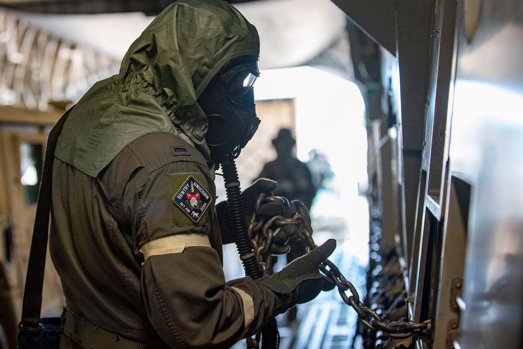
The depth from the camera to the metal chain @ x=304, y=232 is 1.66 metres.
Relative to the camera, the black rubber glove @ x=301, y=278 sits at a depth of 1.55 metres.
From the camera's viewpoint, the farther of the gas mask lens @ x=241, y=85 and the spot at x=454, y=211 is the gas mask lens @ x=241, y=85.
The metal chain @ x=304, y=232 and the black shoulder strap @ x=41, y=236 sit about 0.61 metres from each other.
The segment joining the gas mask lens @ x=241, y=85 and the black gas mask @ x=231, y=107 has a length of 0.05 metres.
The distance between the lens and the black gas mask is 1.55 metres.
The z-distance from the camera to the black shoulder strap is 1.59 metres.
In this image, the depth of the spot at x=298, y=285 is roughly 1.53 metres.
